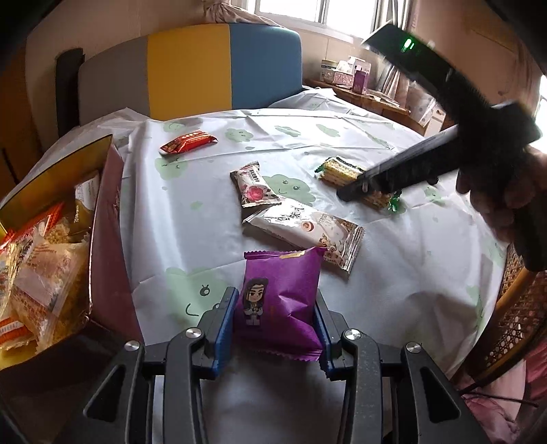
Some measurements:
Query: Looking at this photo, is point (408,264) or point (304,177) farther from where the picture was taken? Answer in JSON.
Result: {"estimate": "point (304,177)"}
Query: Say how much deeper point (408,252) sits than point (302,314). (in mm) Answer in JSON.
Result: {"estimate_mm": 74}
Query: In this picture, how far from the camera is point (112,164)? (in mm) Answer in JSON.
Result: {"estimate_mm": 158}
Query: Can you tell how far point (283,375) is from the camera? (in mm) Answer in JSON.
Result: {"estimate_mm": 95}
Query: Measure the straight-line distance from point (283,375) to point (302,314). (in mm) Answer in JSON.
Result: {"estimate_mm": 40}
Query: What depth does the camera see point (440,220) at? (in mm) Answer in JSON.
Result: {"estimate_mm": 210}
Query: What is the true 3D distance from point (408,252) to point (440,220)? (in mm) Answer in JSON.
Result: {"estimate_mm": 113}
